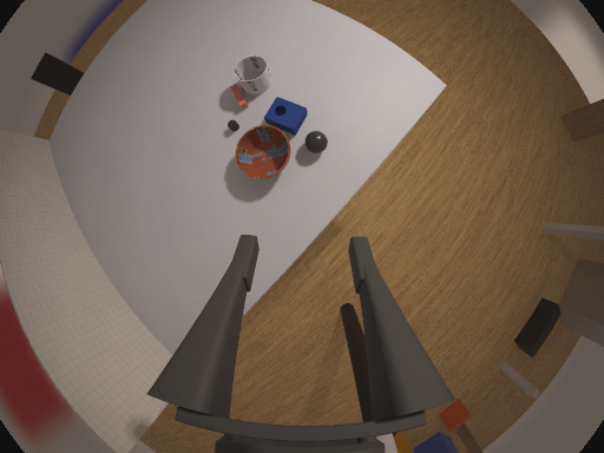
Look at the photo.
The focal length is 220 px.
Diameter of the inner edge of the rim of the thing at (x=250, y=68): 61 mm
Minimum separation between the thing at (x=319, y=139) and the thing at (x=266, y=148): 26 mm
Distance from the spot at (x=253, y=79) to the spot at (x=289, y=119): 143 mm
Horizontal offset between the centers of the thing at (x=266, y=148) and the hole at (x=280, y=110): 84 mm
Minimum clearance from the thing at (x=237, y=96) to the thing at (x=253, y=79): 8 mm
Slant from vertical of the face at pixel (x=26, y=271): 0°
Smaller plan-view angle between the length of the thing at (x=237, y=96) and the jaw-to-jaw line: 62°
